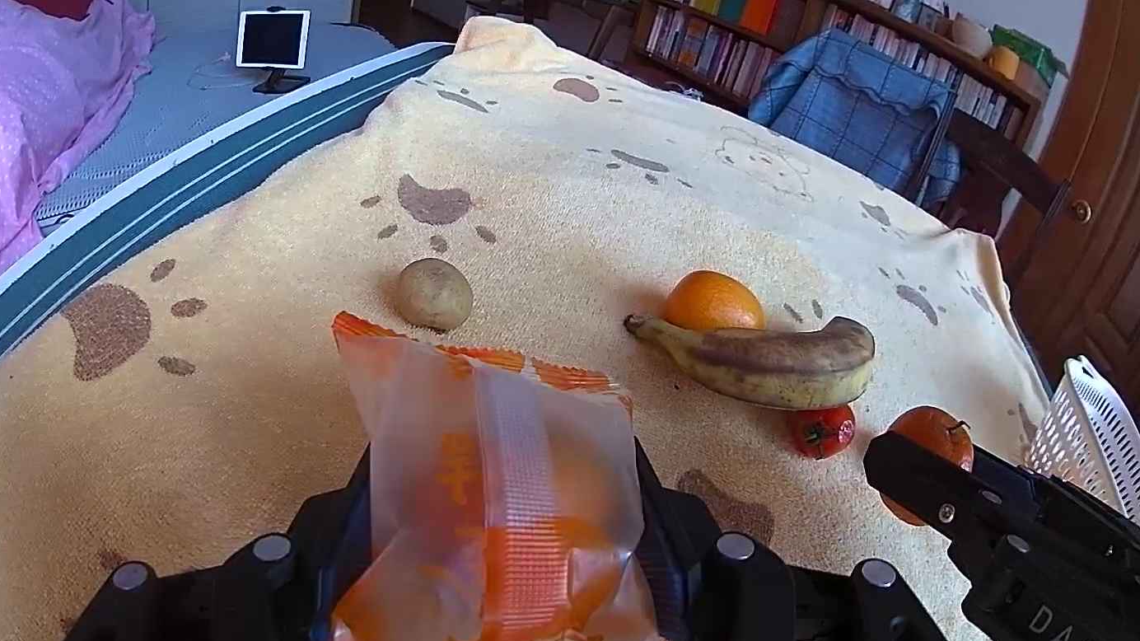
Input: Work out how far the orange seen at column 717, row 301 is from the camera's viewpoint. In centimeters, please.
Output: roughly 19.0 centimeters
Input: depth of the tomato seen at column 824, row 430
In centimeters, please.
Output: roughly 16.6 centimeters
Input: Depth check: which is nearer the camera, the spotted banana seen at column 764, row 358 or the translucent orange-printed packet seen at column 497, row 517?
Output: the translucent orange-printed packet
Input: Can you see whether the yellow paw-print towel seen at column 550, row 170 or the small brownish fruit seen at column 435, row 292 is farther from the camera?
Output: the yellow paw-print towel
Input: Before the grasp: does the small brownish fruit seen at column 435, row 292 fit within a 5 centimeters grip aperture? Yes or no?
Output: yes
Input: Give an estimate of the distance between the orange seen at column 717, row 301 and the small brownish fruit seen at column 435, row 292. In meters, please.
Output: roughly 0.110 meters
